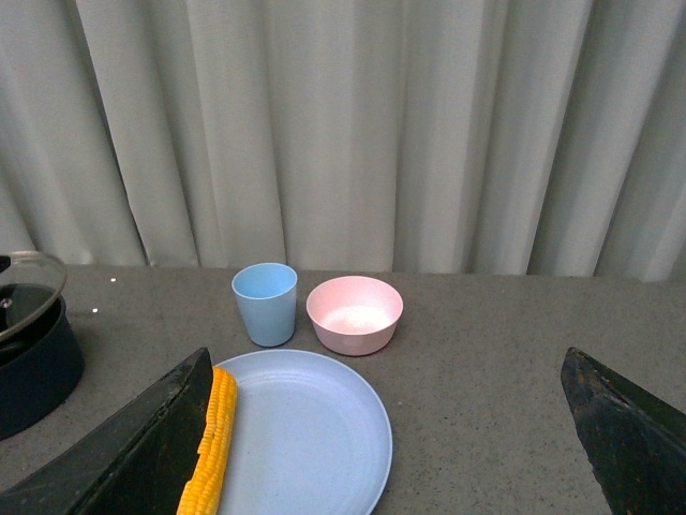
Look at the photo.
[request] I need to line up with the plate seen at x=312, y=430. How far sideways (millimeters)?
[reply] left 39mm
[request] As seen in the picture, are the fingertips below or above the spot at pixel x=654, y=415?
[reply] above
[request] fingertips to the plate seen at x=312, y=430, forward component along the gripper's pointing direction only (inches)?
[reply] 8.0in
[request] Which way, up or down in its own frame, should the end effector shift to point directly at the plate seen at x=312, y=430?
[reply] down
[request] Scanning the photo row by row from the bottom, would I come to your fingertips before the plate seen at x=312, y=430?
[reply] no
